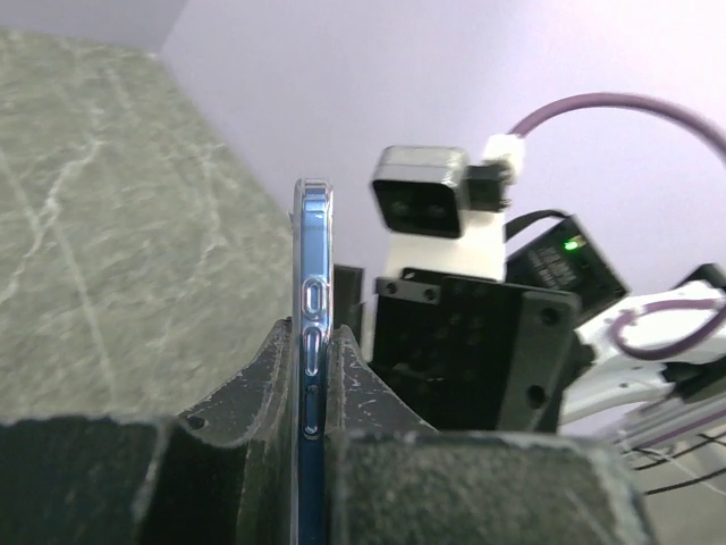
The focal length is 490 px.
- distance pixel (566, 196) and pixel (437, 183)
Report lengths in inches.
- My estimate is 22.5 in.
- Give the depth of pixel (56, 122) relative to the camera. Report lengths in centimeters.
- I'd estimate 56.9 cm.
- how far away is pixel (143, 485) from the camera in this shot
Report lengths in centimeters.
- Roughly 3.6 cm from the viewpoint.
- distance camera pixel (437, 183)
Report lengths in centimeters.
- I'd estimate 21.4 cm.
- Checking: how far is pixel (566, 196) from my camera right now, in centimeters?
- Around 71.7 cm.
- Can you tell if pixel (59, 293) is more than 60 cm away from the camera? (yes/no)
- no
